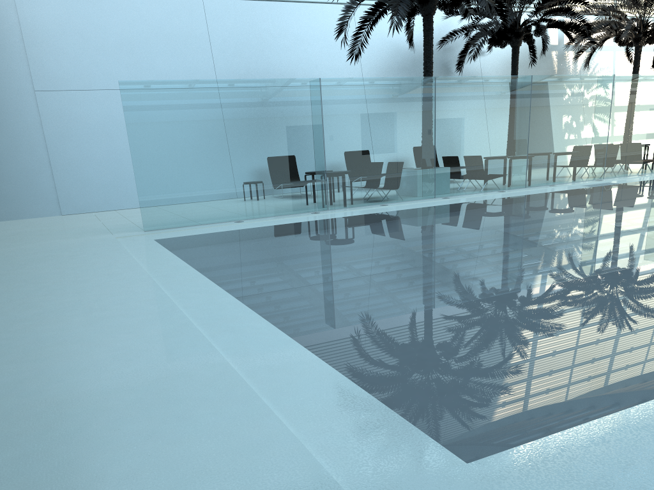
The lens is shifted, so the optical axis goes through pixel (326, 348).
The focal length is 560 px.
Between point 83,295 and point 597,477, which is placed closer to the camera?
point 597,477

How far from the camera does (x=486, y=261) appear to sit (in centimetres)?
640

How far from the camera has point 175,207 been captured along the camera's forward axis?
1085cm

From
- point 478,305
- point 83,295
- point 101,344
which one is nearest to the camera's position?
point 101,344

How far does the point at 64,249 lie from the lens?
9.18m

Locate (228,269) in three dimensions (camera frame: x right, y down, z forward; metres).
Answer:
(-1.23, -0.98, 6.92)

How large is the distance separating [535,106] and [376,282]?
10705 mm

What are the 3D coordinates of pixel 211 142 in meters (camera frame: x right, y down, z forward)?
(-2.25, -4.00, 10.80)

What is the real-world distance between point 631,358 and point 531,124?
1232cm

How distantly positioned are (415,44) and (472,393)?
64.5 ft

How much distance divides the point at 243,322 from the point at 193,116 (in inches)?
292

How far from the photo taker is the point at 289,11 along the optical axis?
17.5 meters

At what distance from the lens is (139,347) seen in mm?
4121

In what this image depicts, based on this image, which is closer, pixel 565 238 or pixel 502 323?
pixel 502 323

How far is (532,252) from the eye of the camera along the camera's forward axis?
6.71 m

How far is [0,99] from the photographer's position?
1457 centimetres

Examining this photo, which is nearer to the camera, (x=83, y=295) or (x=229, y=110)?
(x=83, y=295)

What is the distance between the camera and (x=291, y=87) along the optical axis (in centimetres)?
1115

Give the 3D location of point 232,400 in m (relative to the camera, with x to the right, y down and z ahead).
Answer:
(-0.53, 0.29, 3.13)

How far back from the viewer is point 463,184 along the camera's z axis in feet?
44.5

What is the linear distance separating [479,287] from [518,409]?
2628 millimetres

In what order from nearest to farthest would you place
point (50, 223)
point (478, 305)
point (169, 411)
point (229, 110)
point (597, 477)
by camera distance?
point (597, 477), point (169, 411), point (478, 305), point (229, 110), point (50, 223)

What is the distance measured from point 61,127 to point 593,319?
15.5m
